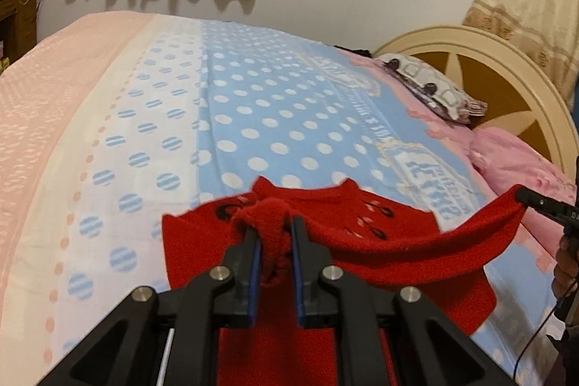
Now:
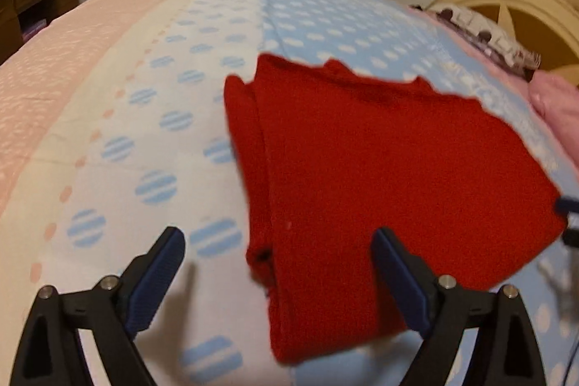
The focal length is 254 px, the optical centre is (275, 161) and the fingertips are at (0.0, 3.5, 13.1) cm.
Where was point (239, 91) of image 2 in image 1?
[173, 228]
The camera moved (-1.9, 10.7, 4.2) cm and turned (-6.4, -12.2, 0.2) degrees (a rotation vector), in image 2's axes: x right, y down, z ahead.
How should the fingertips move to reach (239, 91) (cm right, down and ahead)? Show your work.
Same point in image 1: (173, 228)
Lens distortion: too large to triangulate
Depth ≈ 20.7 cm
Right of the camera ≈ -3.0 cm
Down from the camera ≈ -5.9 cm
From the fingertips = (right, down, depth) - fingertips = (-3.0, -5.9, 20.7) - (0.0, 3.5, 13.1) = (-3.0, -9.4, 7.6) cm
Is that point where the fingertips would close? no
